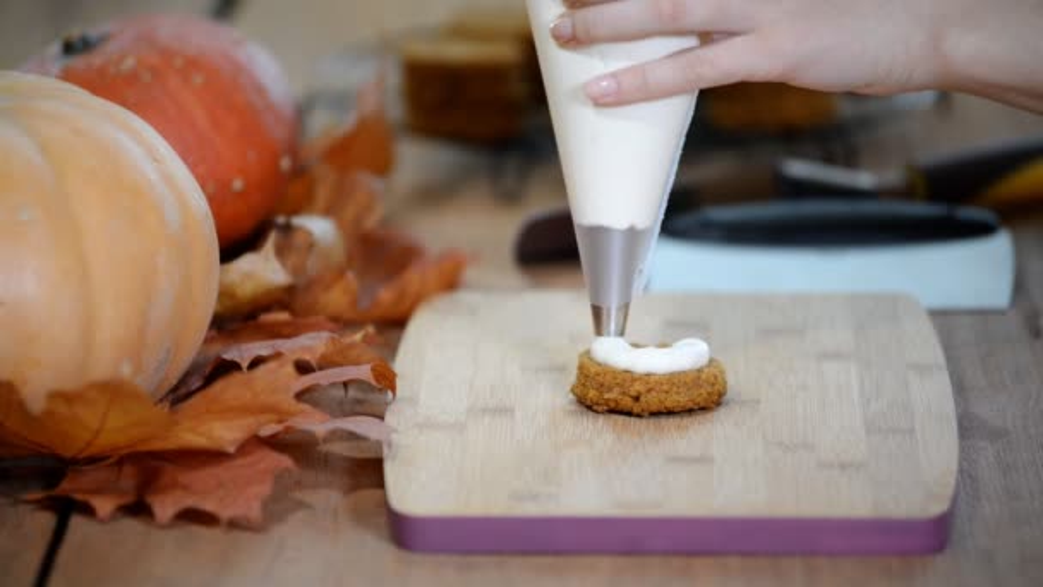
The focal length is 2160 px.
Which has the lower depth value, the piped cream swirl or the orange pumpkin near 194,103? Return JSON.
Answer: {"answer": "piped cream swirl"}
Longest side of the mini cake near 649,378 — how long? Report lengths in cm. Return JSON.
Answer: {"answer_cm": 6.9}
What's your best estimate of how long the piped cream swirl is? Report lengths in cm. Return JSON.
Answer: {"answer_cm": 5.5}
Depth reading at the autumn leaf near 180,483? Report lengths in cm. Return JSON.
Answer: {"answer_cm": 94.8}
